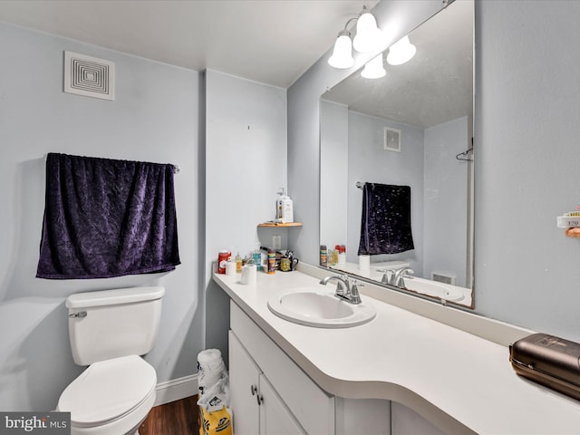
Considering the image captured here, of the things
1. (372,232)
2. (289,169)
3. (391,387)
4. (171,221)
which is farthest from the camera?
(289,169)

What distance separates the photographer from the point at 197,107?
1.92 meters

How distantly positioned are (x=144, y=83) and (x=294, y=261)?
1.58 metres

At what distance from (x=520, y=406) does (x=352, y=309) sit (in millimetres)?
628

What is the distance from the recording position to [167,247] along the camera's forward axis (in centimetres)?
177

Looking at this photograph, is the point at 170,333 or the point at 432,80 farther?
the point at 170,333

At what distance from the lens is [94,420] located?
3.54 ft

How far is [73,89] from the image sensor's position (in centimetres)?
158

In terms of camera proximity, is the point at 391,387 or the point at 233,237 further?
the point at 233,237

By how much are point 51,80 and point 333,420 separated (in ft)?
7.08

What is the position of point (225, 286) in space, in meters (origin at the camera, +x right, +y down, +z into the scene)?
(-0.38, 0.41, 1.58)

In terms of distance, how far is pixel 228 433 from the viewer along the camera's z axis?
137cm

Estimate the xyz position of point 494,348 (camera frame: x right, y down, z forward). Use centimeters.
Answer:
(61, 39, 80)

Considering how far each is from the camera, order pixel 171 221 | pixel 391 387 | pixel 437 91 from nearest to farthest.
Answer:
1. pixel 391 387
2. pixel 437 91
3. pixel 171 221

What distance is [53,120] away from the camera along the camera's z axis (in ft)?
5.04

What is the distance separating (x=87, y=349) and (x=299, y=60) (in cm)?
216

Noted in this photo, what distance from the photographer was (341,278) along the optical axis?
1271 mm

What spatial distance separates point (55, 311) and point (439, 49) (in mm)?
2343

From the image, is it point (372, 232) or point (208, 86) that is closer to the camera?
point (372, 232)

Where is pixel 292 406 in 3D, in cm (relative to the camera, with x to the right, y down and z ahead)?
(1, 62, 87)

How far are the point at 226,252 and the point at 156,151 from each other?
826mm

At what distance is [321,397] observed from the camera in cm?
73

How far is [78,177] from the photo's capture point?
154cm
